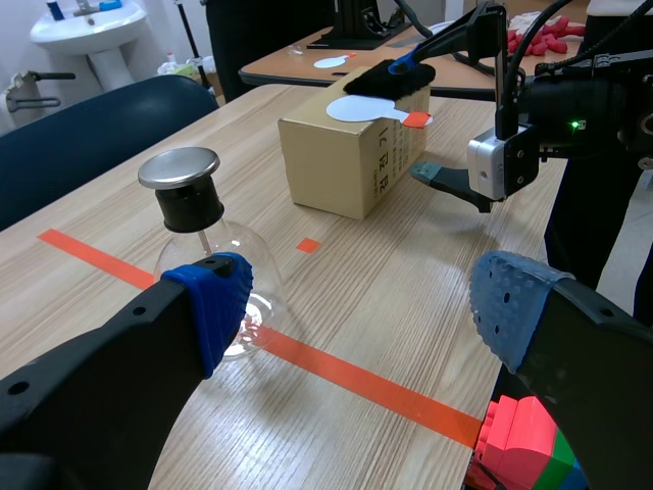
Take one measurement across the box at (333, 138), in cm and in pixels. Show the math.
Physical span ≈ 13.2 cm
Edge pixels: (301, 105), (387, 192)
Span in pixels = sqrt((387 - 301)^2 + (192 - 105)^2) = 122 px
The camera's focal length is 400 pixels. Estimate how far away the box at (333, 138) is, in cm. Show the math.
Distance = focal length * physical span / span in pixels = 400 * 13.2 / 122 = 43.3 cm
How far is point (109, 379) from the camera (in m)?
0.075
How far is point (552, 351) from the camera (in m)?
0.093
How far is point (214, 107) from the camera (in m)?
0.763
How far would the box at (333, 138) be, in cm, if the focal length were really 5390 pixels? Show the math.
Distance = focal length * physical span / span in pixels = 5390 * 13.2 / 122 = 583.2 cm
